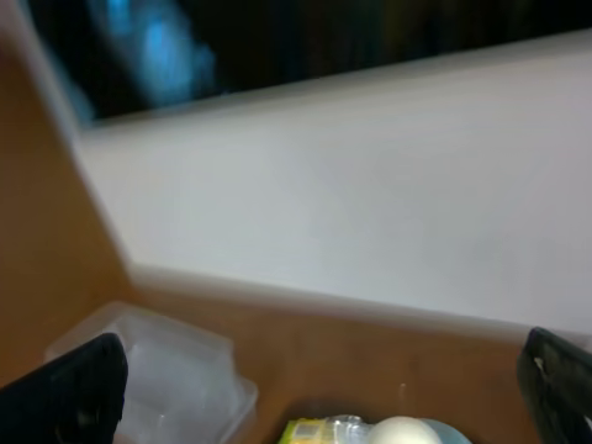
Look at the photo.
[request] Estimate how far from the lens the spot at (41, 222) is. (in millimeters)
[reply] 928
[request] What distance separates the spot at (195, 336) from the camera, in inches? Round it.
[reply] 30
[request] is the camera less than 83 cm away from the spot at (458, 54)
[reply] yes
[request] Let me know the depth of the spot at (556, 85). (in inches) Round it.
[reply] 16
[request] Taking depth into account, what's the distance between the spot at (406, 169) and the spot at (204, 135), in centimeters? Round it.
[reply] 37
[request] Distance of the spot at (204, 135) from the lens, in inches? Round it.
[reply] 28
